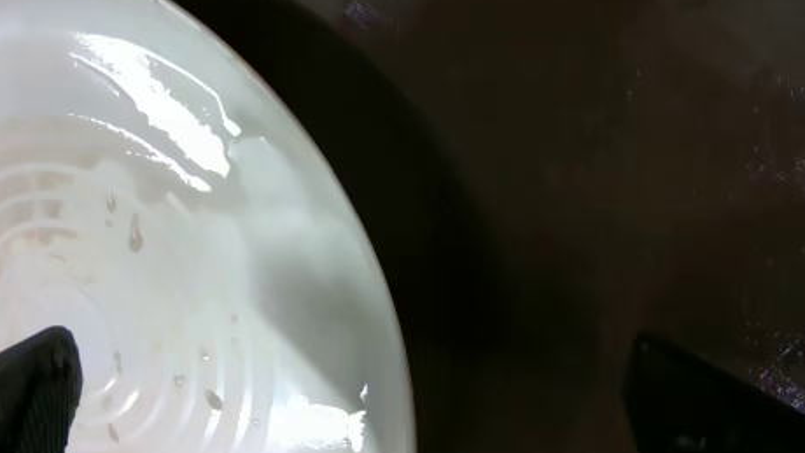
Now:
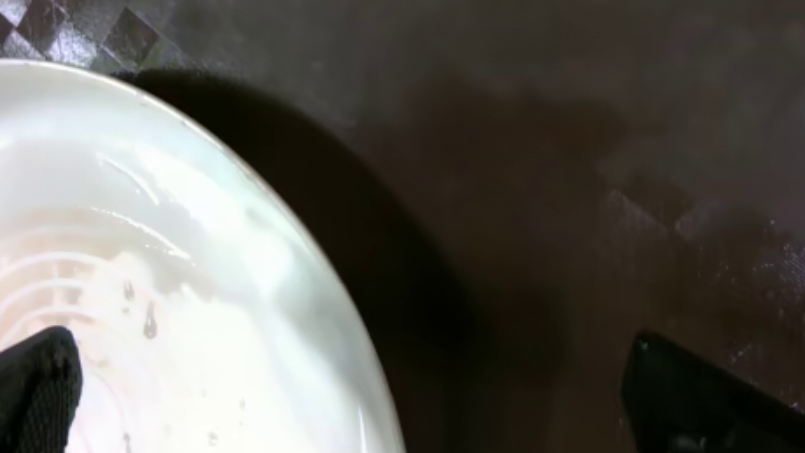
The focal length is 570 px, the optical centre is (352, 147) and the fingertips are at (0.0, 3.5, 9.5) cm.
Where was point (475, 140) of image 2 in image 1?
[486, 22]
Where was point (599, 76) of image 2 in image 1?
out of view
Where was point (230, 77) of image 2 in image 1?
out of view
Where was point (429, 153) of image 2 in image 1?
[435, 38]
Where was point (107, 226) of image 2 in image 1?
[86, 133]
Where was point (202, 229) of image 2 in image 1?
[187, 134]
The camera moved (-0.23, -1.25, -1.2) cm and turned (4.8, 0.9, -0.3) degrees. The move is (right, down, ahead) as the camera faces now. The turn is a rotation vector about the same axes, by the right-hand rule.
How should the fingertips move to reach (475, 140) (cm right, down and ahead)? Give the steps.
In image 1: (486, 22)
Lens distortion: small
Corrected for the turn = (486, 22) rotated by (-4.8, -0.9, 0.3) degrees = (475, 72)
Disparity in y = 72 - 140 = -68 px
Pixels from centre = 72 - 147 = -75 px
Depth = (focal length · move down - pixels from centre · move ahead) / disparity = (570 · (-1.25) - (-75) · (-1.2)) / (-68) = (-712.5 - 90) / (-68) = -802.5 / (-68) = 11.8 cm
Right of the camera = (x - centre x) · depth / focal length = (475 - 352) · 11.8 / 570 = 2.5 cm
Down from the camera = (y - centre y) · depth / focal length = (140 - 147) · 11.8 / 570 = -0.1 cm
From the fingertips = (right, down, depth) - fingertips = (2.5, -0.1, 11.8) - (0.0, 3.5, 9.5) = (2.5, -3.6, 2.3) cm
Between the fingers? no
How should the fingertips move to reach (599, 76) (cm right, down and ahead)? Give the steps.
In image 1: out of view, so can't triangulate
Depth ≈ 11.2 cm
Right of the camera = (x - centre x) · depth / focal length = (599 - 352) · 11.2 / 570 = 4.9 cm
Down from the camera = (y - centre y) · depth / focal length = (76 - 147) · 11.2 / 570 = -1.4 cm
From the fingertips = (right, down, depth) - fingertips = (4.9, -1.4, 11.2) - (0.0, 3.5, 9.5) = (4.9, -4.9, 1.7) cm
Between the fingers? no
